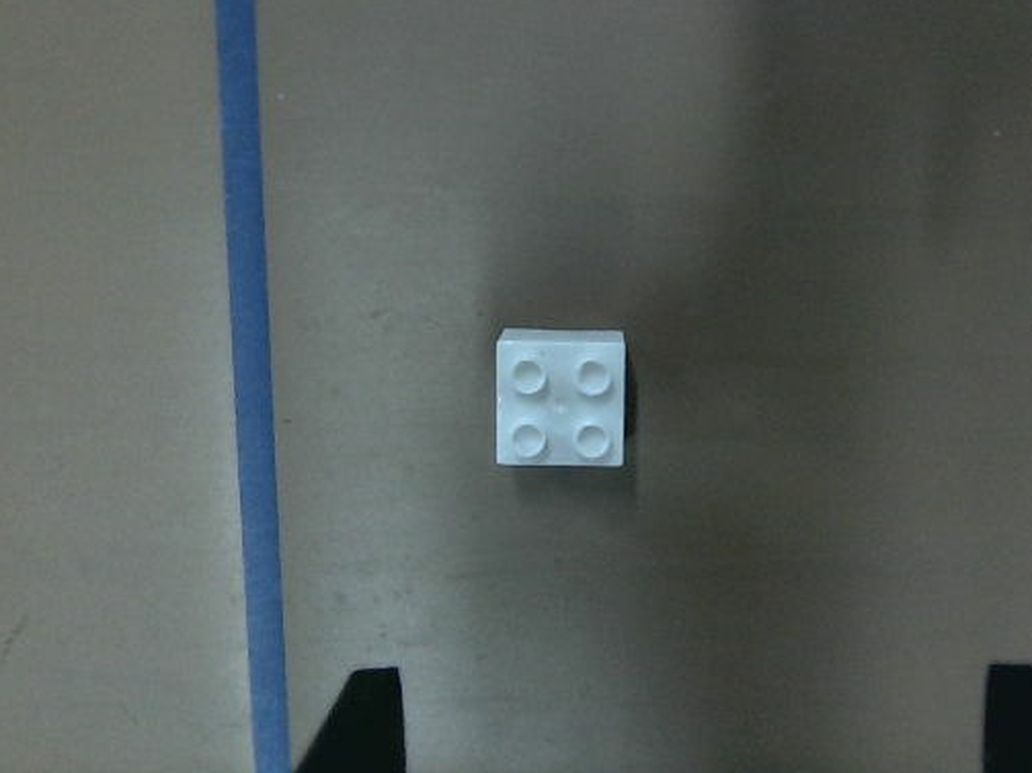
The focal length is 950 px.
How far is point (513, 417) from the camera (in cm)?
23.2
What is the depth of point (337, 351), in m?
0.248
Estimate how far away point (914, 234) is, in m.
0.247
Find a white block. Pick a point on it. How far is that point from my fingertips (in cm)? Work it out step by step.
Where the fingertips would meet: pixel (698, 677), depth ≈ 16.0 cm
White block: pixel (559, 378), depth ≈ 23.3 cm
Forward = object depth - fingertip depth = 23.3 - 16.0 = 7.3 cm
Right of the fingertips ≈ -2.9 cm
Down from the fingertips ≈ -4.7 cm
Total distance = √(forward² + right² + down²) = √(7.3² + (-2.9)² + (-4.7)²) = 9.2 cm
